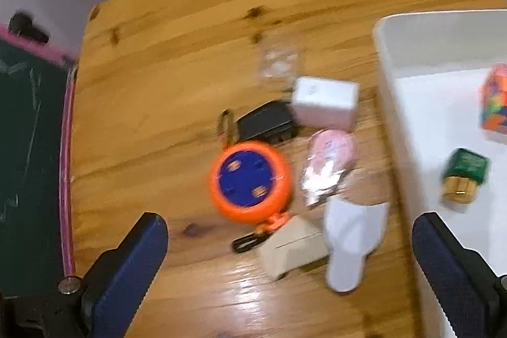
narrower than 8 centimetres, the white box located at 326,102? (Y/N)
Y
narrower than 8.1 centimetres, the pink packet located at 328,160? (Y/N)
Y
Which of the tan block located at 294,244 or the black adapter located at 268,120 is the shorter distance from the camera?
The tan block is nearer the lens.
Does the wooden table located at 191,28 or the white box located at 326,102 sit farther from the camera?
The wooden table, I'd say.
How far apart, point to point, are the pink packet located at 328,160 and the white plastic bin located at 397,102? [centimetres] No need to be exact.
About 9 centimetres, straight-line.
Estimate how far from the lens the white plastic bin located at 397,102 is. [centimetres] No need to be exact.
25 centimetres.
